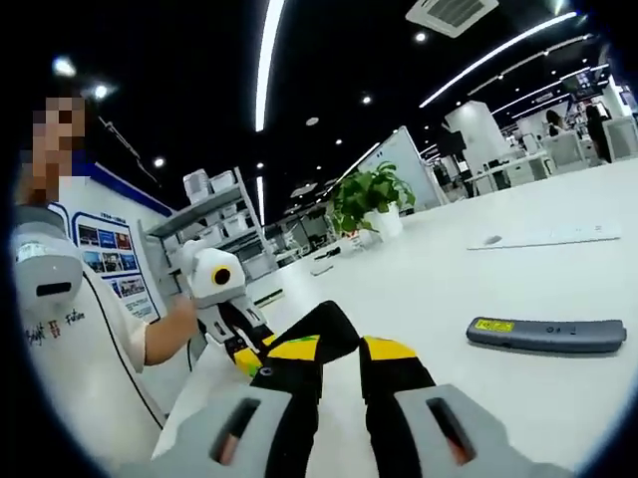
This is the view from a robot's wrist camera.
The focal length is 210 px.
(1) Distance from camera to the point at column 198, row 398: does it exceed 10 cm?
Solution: Yes.
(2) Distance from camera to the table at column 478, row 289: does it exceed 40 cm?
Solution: No.
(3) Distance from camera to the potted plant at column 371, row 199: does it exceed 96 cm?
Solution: No.
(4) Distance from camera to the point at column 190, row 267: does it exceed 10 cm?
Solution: Yes.
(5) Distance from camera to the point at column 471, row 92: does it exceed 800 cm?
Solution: No.
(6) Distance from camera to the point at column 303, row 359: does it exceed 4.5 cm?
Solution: Yes.
